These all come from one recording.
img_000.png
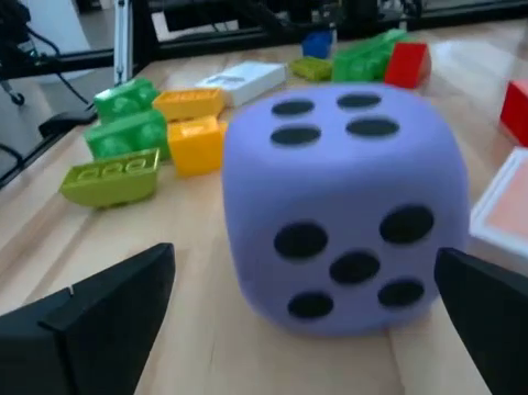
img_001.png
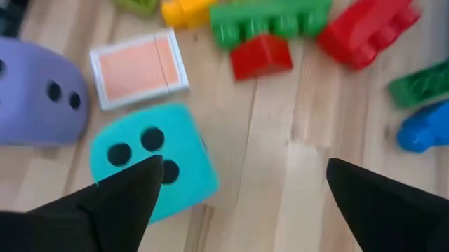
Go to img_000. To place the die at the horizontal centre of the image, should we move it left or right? left
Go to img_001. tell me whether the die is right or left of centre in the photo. left
